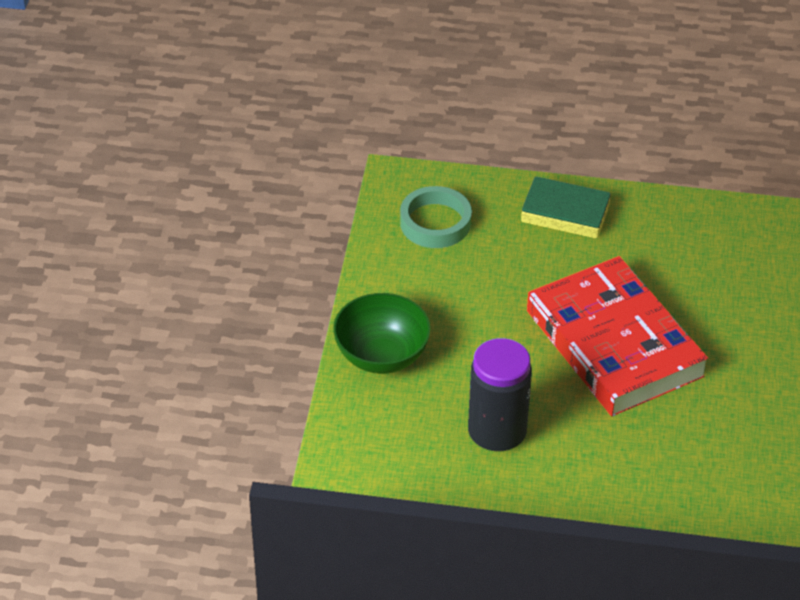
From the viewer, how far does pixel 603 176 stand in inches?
152.88

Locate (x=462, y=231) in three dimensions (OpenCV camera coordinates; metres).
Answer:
(0.084, -0.092, 2.584)

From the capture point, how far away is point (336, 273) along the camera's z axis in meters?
3.689

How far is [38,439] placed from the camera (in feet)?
11.160

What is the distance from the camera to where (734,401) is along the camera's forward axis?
7.881 ft

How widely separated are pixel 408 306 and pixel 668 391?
34.6 cm

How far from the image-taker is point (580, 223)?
8.486 feet

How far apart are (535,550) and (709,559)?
7.26 inches

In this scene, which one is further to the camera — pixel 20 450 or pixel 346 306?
pixel 20 450

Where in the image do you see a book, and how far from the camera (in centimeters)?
(616, 335), 242.9 centimeters

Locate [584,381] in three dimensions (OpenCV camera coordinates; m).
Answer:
(0.233, 0.103, 2.419)

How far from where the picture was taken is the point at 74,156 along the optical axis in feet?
12.835

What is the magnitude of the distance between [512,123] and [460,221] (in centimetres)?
143.9

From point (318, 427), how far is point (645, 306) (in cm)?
45.2

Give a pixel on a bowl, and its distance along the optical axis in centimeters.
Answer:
(381,332), 247.1 centimeters

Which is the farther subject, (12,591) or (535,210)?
(12,591)

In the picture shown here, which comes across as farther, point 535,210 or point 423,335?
point 535,210

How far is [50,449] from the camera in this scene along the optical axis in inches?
133.32

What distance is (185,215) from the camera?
12.454 ft
